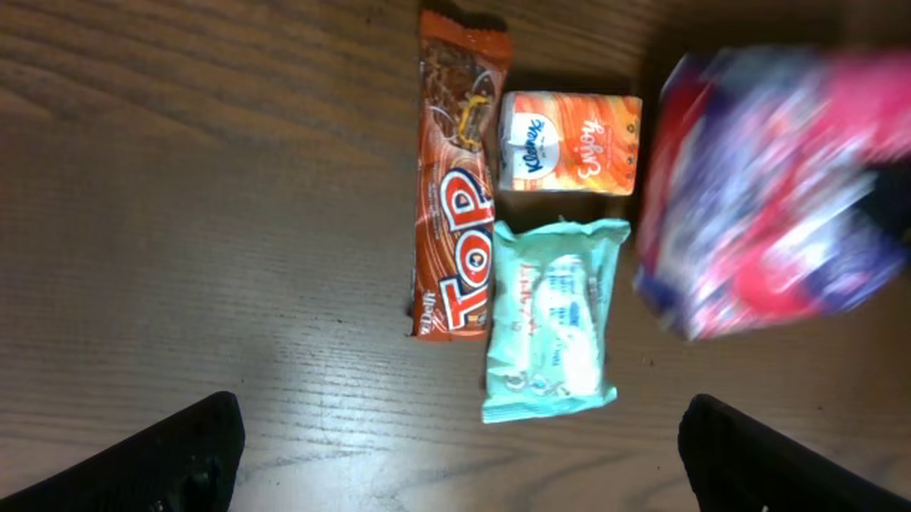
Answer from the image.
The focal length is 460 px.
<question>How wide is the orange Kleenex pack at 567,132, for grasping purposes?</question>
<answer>5.0cm</answer>
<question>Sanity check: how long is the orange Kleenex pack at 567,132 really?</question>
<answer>7.4cm</answer>
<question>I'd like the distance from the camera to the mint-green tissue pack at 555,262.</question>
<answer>25.4cm</answer>
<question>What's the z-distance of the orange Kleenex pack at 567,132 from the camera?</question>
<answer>24.3cm</answer>
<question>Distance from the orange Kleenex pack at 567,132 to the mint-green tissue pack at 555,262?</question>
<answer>6.9cm</answer>
